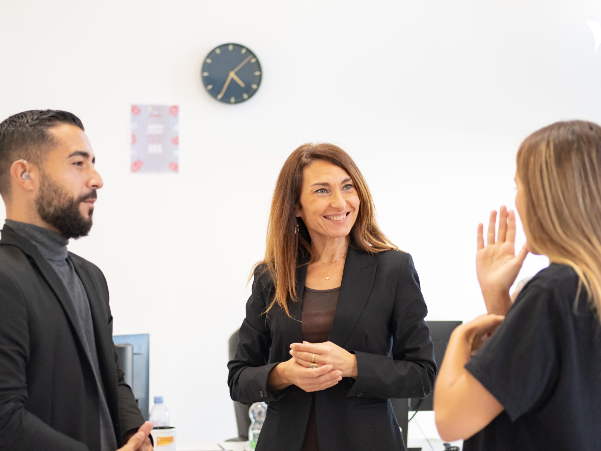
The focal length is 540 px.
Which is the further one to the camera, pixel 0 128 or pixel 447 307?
pixel 447 307

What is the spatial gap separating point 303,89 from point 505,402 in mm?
3398

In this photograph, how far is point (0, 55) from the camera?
12.6ft

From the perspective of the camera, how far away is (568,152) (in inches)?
43.0

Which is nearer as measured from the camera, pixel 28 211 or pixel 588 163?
pixel 588 163

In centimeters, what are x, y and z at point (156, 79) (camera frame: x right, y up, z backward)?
(-105, 107, -396)

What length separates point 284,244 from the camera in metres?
1.92

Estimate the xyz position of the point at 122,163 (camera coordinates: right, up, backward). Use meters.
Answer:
(-1.28, 0.44, -3.91)

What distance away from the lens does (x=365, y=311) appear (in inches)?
67.8

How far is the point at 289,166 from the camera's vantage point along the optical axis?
6.35 ft

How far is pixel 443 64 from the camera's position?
13.8 feet

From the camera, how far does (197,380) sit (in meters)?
3.89

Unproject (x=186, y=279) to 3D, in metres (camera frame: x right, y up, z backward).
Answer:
(-0.83, -0.39, -3.94)

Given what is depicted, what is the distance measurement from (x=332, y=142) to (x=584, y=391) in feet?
10.3

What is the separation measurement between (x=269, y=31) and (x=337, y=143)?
0.98 m

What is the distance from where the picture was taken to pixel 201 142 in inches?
157

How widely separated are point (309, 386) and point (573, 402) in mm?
761

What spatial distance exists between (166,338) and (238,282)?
2.13 ft

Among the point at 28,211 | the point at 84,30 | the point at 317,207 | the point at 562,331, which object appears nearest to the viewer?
the point at 562,331

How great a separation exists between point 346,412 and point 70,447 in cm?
79

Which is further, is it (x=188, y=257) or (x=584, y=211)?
(x=188, y=257)

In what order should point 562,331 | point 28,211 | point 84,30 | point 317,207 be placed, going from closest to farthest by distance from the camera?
point 562,331
point 28,211
point 317,207
point 84,30

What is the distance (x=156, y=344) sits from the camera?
3882 mm
